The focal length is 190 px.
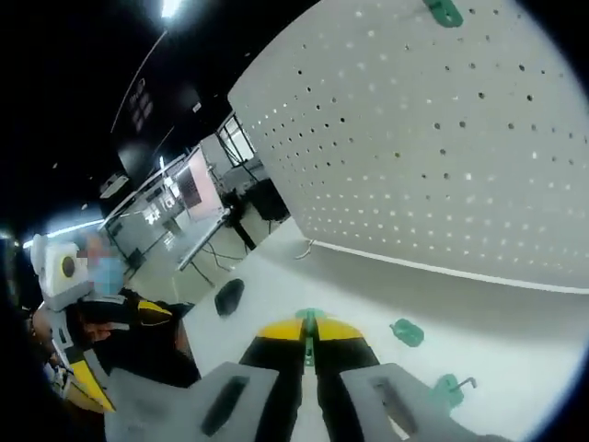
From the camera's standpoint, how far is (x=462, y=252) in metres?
0.189

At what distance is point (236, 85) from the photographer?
25.8cm

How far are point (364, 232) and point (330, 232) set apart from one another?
82 millimetres

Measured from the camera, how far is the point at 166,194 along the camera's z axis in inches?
184.07

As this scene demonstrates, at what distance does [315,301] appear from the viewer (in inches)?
12.18

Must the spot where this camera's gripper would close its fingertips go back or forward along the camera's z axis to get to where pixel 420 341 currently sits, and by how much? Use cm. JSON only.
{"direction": "forward", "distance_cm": 4.6}

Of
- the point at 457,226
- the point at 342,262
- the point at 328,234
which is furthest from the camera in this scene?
the point at 328,234

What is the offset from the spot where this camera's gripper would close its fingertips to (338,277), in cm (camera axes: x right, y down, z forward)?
(4.4, 3.4, 20.2)

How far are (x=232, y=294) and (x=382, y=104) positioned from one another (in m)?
0.436

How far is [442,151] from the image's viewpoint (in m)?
0.143

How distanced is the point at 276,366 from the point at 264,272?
0.398 m

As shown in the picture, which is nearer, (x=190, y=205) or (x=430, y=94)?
(x=430, y=94)

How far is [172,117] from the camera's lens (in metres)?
0.392

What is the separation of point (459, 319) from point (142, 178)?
40.23 inches

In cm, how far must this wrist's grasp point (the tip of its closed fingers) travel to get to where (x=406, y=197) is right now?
16.2

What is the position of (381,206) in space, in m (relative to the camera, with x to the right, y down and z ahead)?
(0.099, -0.026, 0.245)

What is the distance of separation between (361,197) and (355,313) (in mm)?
166

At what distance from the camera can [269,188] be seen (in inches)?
99.06

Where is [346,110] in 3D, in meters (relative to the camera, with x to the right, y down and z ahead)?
(0.044, -0.128, 0.185)

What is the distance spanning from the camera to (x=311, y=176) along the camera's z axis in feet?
0.990

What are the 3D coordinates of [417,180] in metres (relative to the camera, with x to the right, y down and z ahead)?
(0.120, -0.050, 0.184)

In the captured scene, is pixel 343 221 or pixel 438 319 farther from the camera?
pixel 343 221

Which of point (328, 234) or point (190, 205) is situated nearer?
point (328, 234)

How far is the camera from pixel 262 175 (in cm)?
269.9

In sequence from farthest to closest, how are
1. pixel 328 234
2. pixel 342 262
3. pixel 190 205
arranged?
pixel 190 205 > pixel 328 234 > pixel 342 262

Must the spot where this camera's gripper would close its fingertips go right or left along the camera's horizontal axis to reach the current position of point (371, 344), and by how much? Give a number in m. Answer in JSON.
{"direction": "right", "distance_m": 0.071}

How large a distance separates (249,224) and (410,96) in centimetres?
315.2
